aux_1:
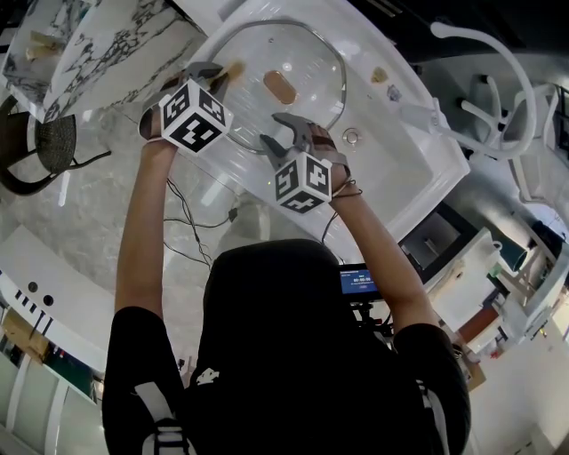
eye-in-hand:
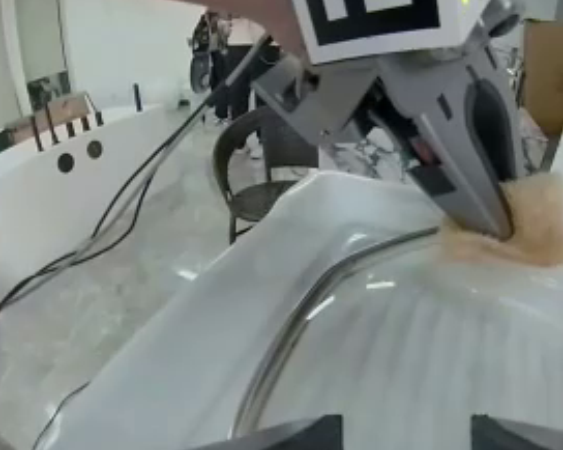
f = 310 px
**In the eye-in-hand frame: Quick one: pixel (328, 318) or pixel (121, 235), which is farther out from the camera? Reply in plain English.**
Pixel (121, 235) is deeper.

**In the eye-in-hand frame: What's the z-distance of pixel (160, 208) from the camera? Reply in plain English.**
Estimated at 2215 millimetres.

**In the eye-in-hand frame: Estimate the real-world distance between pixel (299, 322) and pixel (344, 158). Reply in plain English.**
Looks like 563 millimetres.

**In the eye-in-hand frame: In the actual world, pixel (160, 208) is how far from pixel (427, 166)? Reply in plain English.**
Somewhere around 2258 millimetres.

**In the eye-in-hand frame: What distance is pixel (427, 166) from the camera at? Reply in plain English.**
Somewhere near 138 millimetres.

